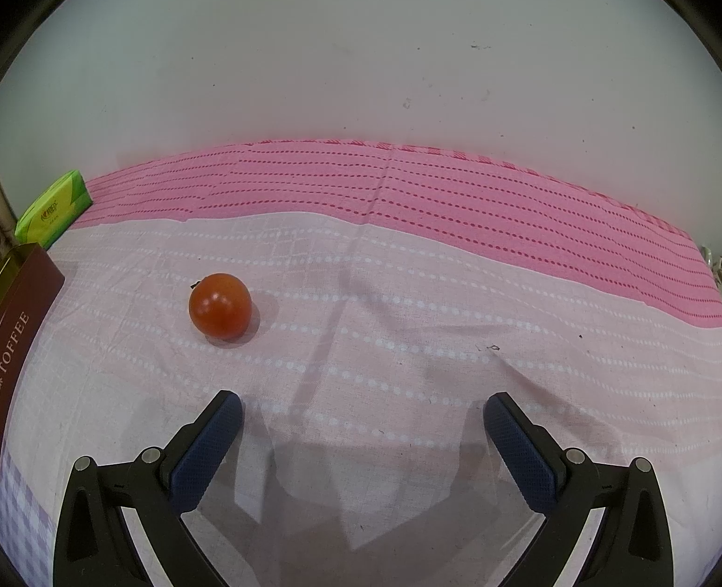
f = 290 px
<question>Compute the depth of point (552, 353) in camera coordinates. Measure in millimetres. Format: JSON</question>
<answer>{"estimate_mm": 118}</answer>
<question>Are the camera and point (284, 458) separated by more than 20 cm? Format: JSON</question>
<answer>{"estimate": false}</answer>
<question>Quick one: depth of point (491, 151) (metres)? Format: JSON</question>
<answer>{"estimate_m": 0.249}</answer>
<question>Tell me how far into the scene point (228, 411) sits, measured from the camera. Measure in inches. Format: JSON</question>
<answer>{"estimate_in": 3.6}</answer>
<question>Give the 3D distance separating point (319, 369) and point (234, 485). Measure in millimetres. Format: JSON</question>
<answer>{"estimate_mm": 61}</answer>
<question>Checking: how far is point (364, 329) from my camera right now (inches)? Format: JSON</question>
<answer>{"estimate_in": 4.9}</answer>
